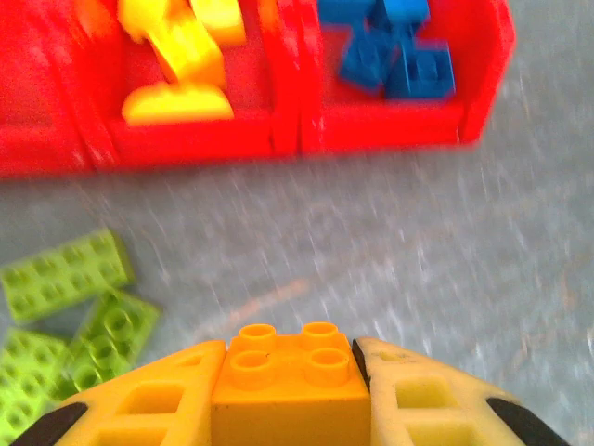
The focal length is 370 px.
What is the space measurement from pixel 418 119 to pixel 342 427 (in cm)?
19.7

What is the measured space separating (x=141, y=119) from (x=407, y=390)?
194 mm

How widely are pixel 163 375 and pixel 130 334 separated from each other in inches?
5.96

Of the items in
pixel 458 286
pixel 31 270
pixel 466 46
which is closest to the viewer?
pixel 31 270

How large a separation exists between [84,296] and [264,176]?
132 mm

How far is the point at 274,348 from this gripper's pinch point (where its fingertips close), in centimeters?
0.9

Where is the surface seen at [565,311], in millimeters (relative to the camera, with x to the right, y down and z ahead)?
(190, 61, 252)

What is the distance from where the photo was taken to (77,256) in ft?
0.686

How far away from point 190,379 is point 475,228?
0.795 ft

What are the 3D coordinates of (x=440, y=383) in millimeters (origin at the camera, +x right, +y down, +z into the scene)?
(28, 31, 70)

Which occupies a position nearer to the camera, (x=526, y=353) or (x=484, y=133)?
(x=526, y=353)

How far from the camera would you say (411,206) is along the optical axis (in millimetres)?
258

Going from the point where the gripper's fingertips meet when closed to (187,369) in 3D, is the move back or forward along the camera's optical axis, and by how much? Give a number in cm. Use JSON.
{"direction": "back", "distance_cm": 1.9}

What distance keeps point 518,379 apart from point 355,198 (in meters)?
0.161

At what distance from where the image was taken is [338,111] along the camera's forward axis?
0.214m

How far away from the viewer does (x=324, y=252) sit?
9.64 inches

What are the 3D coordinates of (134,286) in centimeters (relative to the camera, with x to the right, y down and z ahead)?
(-9.9, 3.9, 22.8)

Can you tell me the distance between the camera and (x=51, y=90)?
0.181 metres

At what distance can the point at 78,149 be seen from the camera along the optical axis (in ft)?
0.662

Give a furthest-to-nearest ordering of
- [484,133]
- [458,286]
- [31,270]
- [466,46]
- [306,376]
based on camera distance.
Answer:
[484,133] → [458,286] → [466,46] → [31,270] → [306,376]

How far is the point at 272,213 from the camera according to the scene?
0.810 ft

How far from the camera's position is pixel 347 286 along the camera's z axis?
241 mm

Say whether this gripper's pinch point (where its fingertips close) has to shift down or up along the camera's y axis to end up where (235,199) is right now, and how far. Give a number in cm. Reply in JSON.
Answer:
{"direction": "up", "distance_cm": 5.1}

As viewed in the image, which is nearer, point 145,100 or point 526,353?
point 145,100

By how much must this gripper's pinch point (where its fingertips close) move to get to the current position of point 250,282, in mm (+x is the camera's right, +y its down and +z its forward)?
(-28, 3, 142)

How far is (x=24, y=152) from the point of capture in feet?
0.659

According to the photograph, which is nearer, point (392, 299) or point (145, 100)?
point (145, 100)
